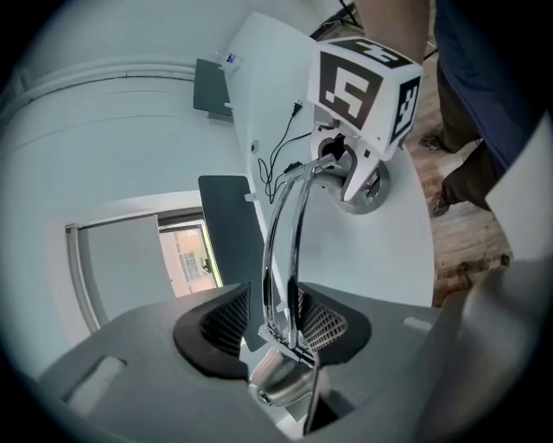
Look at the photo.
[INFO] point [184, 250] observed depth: 33 in
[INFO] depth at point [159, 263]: 21 in
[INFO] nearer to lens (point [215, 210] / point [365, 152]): point [365, 152]
